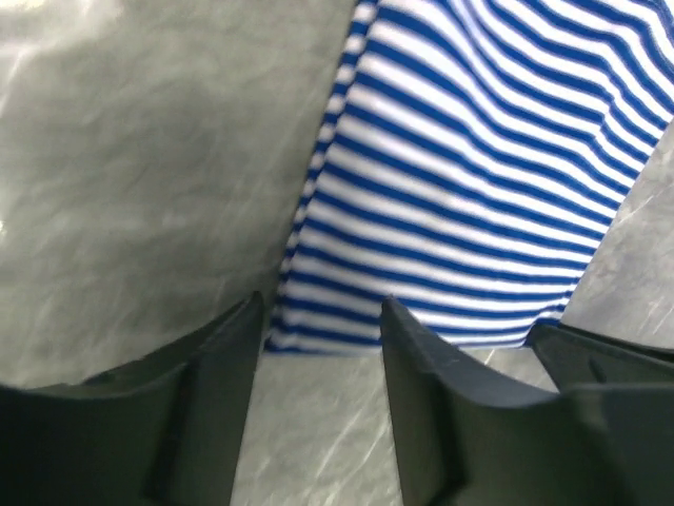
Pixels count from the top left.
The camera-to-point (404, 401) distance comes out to nine centimetres.
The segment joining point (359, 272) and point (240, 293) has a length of four centimetres.
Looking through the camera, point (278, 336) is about fifteen centimetres away.
